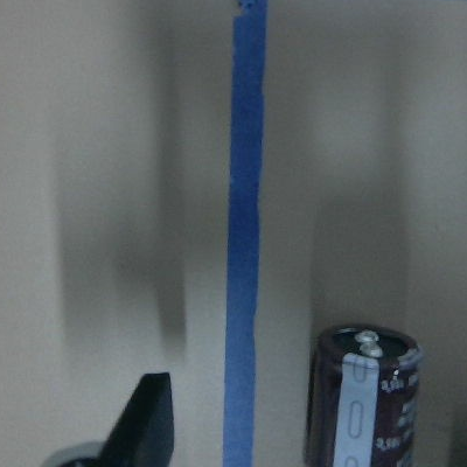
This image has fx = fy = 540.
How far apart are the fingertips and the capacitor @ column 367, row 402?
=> 0.8 in.
